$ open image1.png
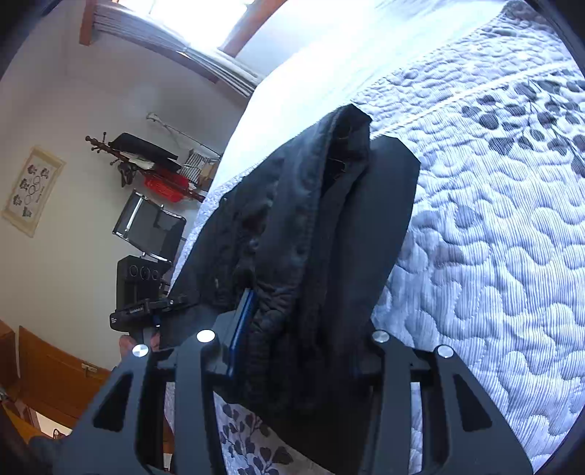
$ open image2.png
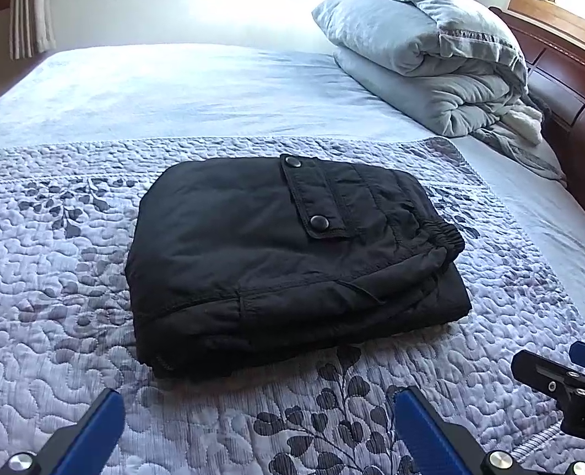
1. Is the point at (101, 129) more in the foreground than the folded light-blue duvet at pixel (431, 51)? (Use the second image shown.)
Yes.
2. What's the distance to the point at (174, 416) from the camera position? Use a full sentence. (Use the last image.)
The depth of the point at (174, 416) is 22.8cm.
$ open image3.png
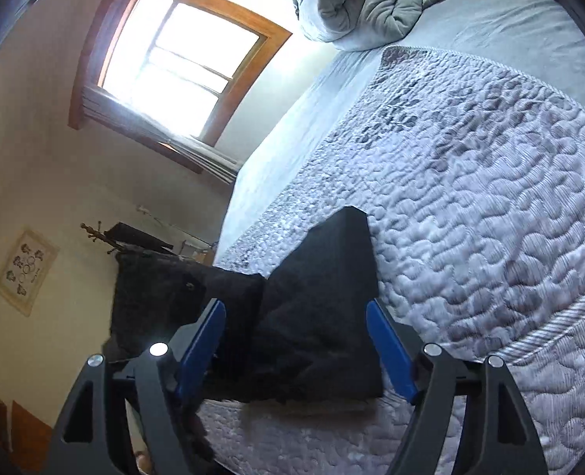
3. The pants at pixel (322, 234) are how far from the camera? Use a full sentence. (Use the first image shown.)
Measured from the camera, the pants at pixel (322, 234) are 8.8cm away.
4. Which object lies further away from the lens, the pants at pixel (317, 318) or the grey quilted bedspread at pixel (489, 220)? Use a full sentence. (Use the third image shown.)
Comparing the pants at pixel (317, 318) with the grey quilted bedspread at pixel (489, 220), the object at greater depth is the pants.
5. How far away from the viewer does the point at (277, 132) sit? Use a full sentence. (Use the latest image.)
Judging by eye, the point at (277, 132) is 131.5cm from the camera.
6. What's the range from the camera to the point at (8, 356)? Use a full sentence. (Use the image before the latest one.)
The distance from the camera to the point at (8, 356) is 21.7cm.
